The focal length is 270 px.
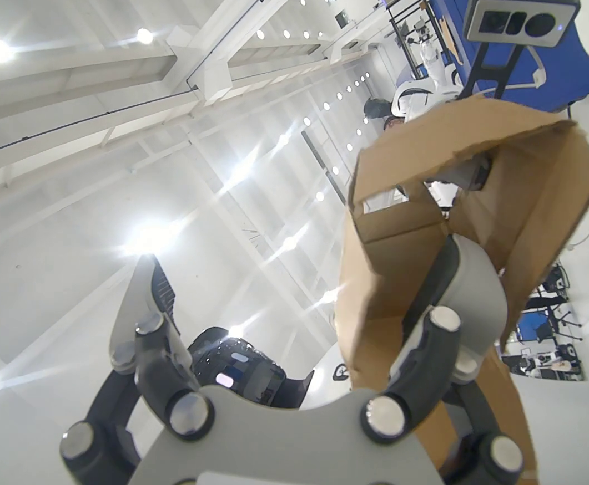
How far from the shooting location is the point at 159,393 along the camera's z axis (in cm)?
6.4

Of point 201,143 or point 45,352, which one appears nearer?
point 45,352

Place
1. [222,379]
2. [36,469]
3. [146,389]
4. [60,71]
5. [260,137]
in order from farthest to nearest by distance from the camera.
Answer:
[260,137] → [60,71] → [36,469] → [222,379] → [146,389]

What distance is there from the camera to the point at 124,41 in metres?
3.407

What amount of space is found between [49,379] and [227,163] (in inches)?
154.21

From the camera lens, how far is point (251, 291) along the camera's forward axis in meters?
4.369

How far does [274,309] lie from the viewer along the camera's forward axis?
4.552 metres

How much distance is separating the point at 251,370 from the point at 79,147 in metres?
3.936

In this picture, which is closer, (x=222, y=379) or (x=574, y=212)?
(x=574, y=212)

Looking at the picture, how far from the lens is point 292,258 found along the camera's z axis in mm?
5007

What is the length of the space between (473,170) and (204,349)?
0.547 m

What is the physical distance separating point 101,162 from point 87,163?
17.4 cm

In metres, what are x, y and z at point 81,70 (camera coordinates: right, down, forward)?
(-2.708, -2.207, 3.044)

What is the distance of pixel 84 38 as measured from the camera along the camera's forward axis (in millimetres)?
3026

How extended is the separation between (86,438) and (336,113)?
26.231 ft

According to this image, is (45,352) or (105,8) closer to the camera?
(45,352)

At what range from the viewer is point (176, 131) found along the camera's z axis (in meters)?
4.237

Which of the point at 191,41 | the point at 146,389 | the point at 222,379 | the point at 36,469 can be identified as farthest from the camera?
the point at 191,41

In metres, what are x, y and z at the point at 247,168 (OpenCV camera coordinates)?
(-0.834, -1.400, 4.946)

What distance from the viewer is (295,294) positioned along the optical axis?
4860 millimetres

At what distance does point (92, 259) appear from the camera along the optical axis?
3189 mm

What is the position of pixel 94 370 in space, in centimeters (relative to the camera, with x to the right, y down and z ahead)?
(-234.7, 152.3, 295.0)

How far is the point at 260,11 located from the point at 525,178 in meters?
5.445
